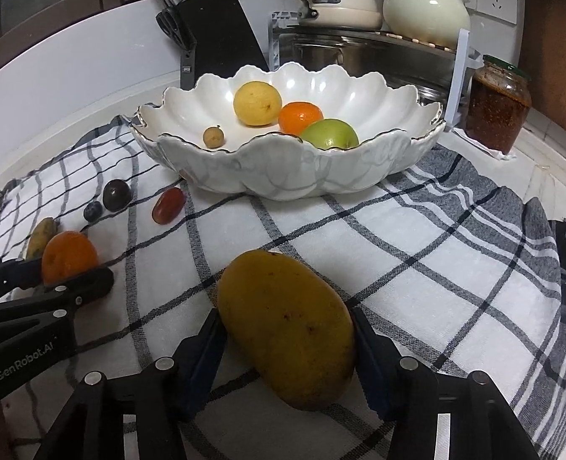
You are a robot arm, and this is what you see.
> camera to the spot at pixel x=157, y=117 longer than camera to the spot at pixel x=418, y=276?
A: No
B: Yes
B
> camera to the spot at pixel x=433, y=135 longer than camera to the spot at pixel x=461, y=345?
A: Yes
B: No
A
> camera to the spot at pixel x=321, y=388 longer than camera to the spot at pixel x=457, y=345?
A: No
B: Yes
A
